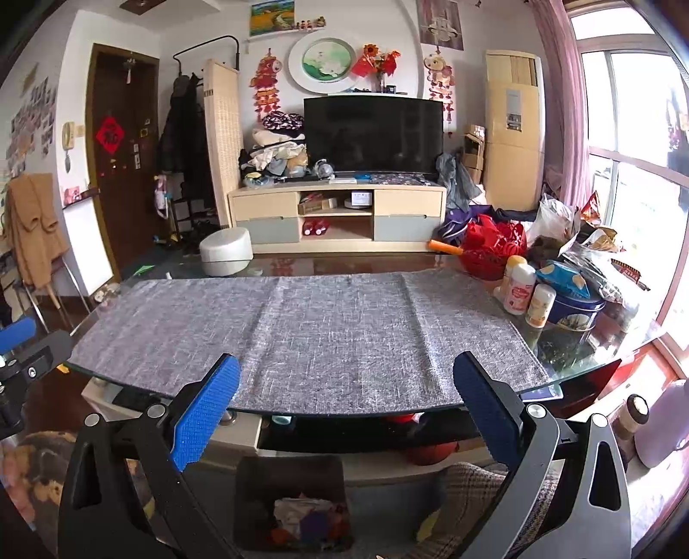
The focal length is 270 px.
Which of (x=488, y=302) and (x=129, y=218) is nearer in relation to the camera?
(x=488, y=302)

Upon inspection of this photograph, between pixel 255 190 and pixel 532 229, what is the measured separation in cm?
160.7

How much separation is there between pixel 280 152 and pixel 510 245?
1.72m

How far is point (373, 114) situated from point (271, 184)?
94.9 centimetres

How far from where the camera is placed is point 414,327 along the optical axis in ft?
1.57

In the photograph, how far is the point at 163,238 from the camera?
7.030 ft

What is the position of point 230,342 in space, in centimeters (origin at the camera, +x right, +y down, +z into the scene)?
(-20.9, 11.1, 45.0)

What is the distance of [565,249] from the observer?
474 millimetres

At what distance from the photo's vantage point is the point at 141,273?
739 mm

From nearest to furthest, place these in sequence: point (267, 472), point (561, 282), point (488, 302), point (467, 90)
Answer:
point (267, 472)
point (561, 282)
point (488, 302)
point (467, 90)

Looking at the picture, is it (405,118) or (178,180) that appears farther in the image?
(178,180)

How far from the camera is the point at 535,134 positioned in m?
1.29

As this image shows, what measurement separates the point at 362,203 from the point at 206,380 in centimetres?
171.6

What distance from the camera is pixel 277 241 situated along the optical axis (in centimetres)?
179.6

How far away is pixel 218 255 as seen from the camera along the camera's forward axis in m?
1.37

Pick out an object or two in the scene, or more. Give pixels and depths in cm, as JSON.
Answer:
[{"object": "bin", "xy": [288, 473], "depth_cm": 36.7}]

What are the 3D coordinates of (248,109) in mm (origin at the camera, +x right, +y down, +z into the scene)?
(-802, -1458, 1773)

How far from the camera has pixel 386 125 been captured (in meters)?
1.75
